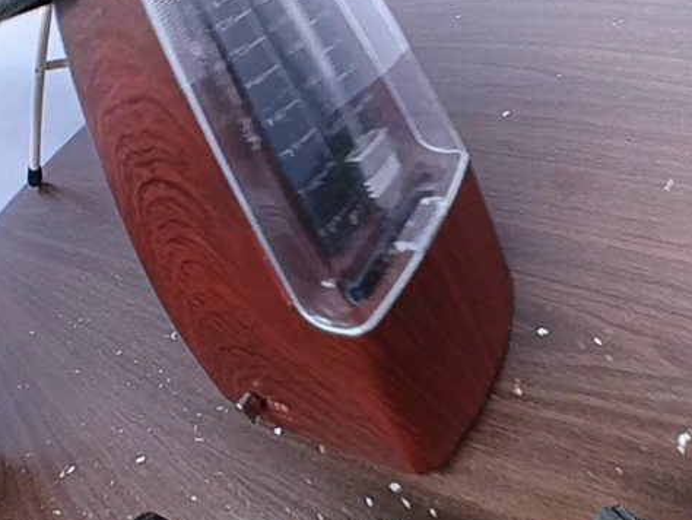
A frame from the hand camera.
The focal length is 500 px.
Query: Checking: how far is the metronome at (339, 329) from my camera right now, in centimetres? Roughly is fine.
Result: 12 cm
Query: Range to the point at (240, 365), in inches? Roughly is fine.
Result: 6 in
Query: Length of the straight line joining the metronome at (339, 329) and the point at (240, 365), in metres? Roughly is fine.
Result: 0.06 m
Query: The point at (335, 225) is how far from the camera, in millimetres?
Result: 118 mm
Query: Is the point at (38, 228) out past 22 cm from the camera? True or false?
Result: true
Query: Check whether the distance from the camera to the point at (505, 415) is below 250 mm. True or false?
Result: true
